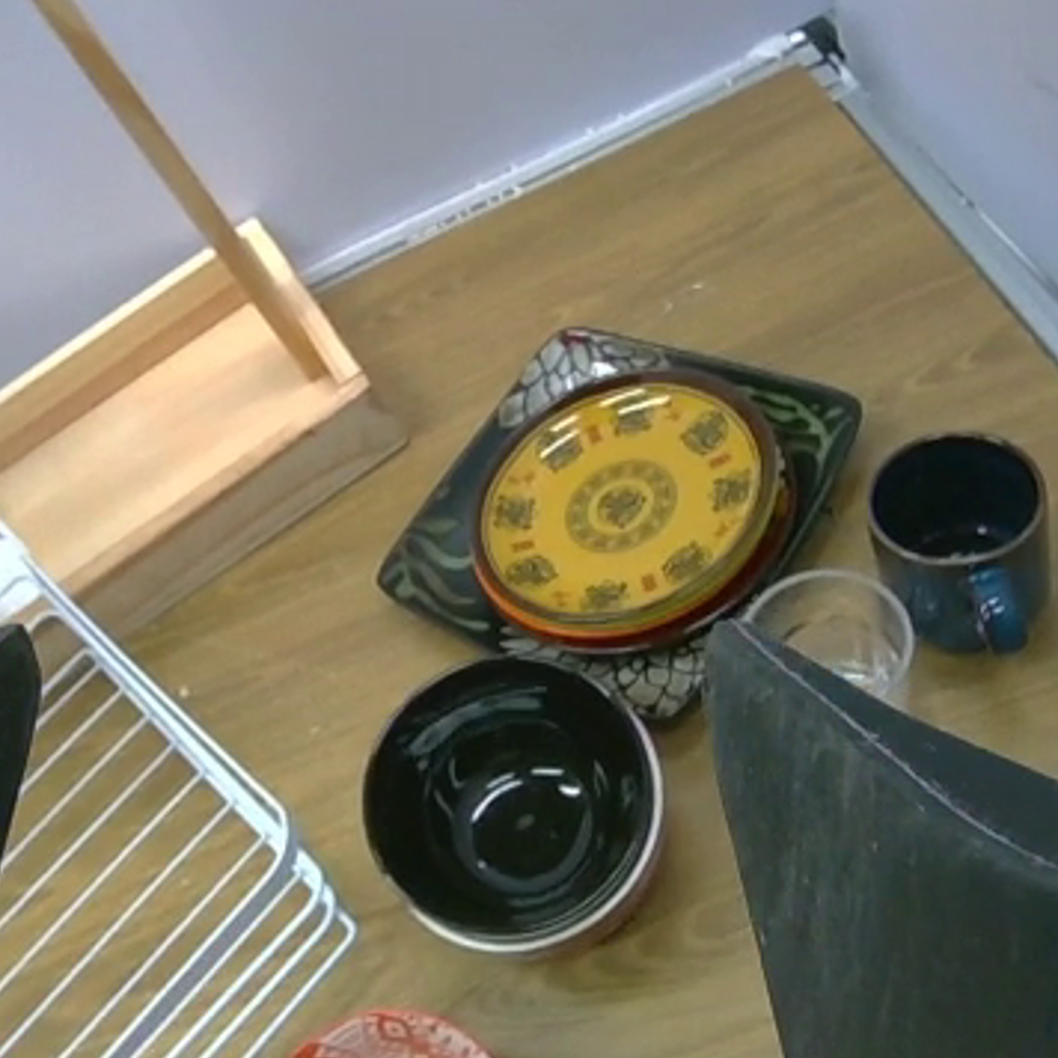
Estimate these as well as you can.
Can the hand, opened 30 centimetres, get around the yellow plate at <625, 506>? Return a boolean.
true

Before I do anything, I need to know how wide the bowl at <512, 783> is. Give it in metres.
roughly 0.117 metres

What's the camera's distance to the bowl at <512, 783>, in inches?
roughly 19.6 inches

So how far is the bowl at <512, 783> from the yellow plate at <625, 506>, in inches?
roughly 5.8 inches

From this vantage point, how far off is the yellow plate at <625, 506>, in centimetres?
roughly 56.5 centimetres

